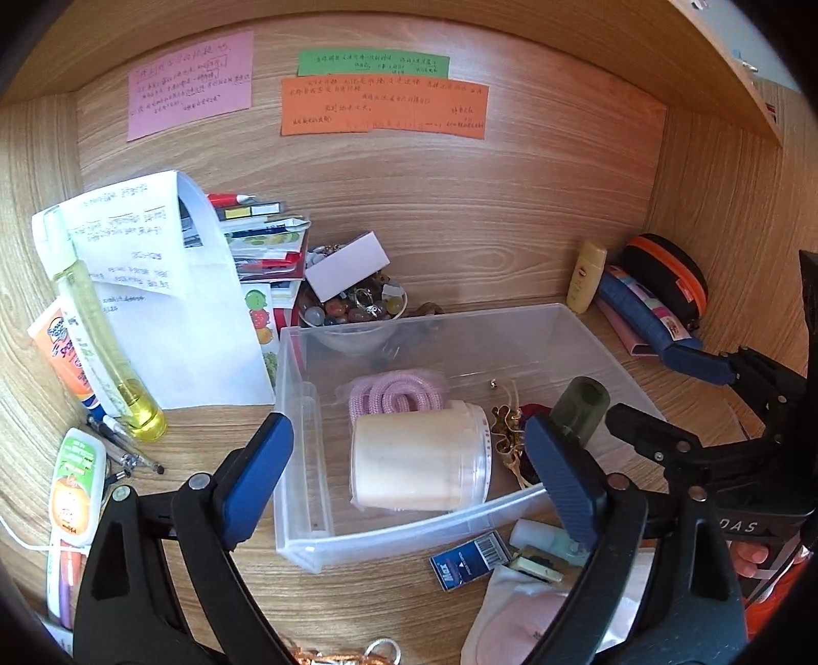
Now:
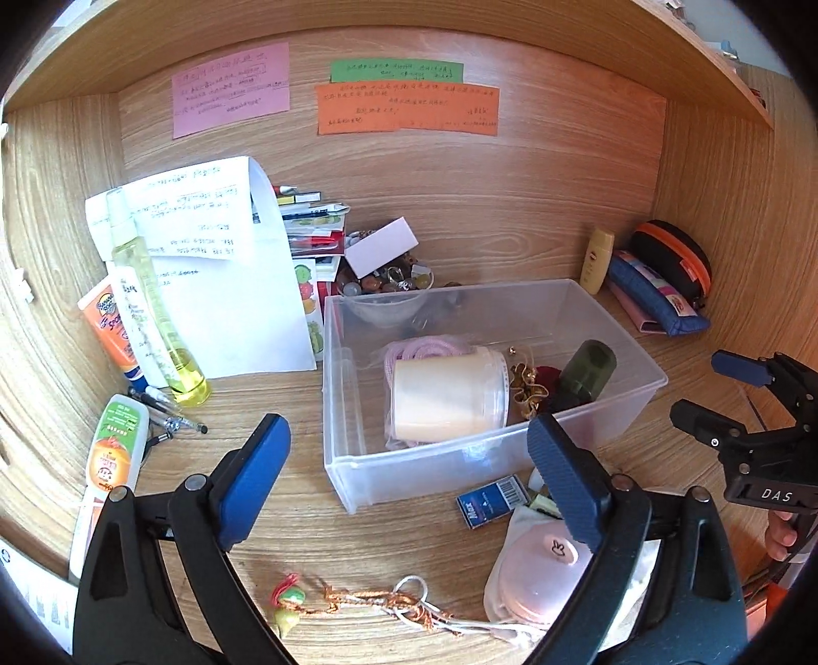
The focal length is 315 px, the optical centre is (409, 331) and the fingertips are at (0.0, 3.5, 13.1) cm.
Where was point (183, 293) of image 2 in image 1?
[130, 319]
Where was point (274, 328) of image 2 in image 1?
[228, 358]
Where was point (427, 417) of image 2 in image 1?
[396, 486]
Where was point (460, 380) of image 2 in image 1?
[434, 446]
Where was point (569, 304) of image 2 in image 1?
[558, 332]
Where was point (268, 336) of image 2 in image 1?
[222, 367]
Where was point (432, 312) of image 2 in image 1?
[405, 338]
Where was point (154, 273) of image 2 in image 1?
[97, 299]
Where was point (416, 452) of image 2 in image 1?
[382, 535]
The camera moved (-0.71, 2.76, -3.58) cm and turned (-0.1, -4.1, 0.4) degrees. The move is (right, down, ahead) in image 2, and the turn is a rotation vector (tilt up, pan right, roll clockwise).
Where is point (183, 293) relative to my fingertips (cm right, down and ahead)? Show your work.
Same point in image 1: (130, 319)
Lens distortion: too large to triangulate
Estimated depth: about 23.5 cm
Right of the camera: about -21.0 cm
Down from the camera: about -3.5 cm
Offset = (right, down, depth) - fingertips = (-21.0, -3.5, 23.5) - (0.0, 3.5, 13.1) = (-21.0, -7.0, 10.4) cm
Would closing now pinch that exact spot? no
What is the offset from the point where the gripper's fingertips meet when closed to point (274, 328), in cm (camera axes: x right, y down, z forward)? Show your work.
Same point in image 1: (228, 358)
Lens distortion: too large to triangulate
Estimated depth: about 27.2 cm
Right of the camera: about -12.5 cm
Down from the camera: about -0.3 cm
Offset = (right, down, depth) - fingertips = (-12.5, -0.3, 27.2) - (0.0, 3.5, 13.1) = (-12.5, -3.8, 14.1) cm
Would closing now pinch that exact spot? no
